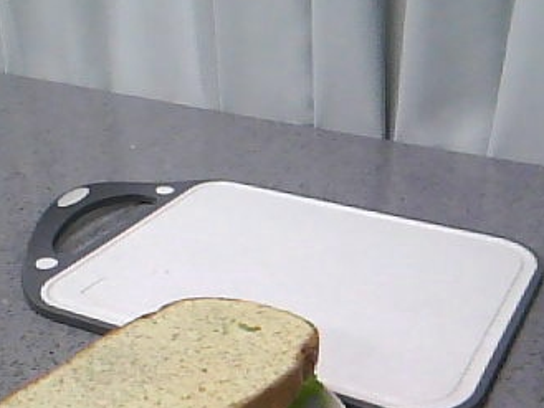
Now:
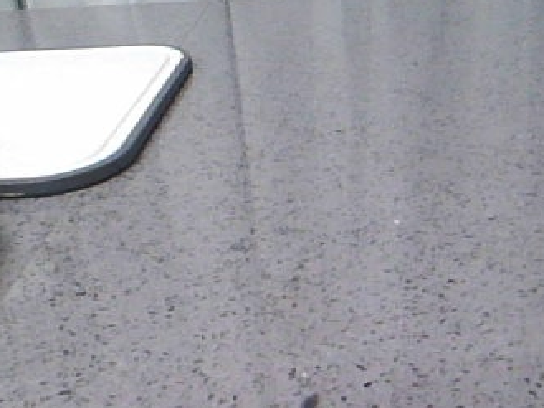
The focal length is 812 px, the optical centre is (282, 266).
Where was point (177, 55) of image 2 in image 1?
[531, 261]
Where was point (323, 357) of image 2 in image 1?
out of view
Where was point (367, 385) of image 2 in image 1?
out of view
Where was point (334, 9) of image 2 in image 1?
out of view
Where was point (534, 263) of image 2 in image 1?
out of view
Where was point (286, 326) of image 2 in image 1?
out of view
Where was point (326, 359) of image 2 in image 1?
out of view
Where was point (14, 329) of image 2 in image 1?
out of view
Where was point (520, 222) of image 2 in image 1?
out of view
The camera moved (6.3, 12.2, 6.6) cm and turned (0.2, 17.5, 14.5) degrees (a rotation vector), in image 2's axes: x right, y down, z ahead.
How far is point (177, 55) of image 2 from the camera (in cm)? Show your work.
Match in image 1: (531, 261)
Lens distortion: small
Without the rotation = (531, 261) rotated by (-0.2, -17.5, -14.5) degrees = (270, 235)
Disparity in y = 235 - 55 = 180 px
Pixels from centre = 235 - 266 = -31 px
Depth = (focal length · move down - pixels from centre · move ahead) / disparity = (812 · 12.2 - (-31) · 6.6) / 180 = (9906.4 - (-204.6)) / 180 = 10111 / 180 = 56.2 cm
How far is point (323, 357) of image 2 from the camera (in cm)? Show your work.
Match in image 1: out of view, so can't triangulate
Estimated depth ≈ 25.9 cm
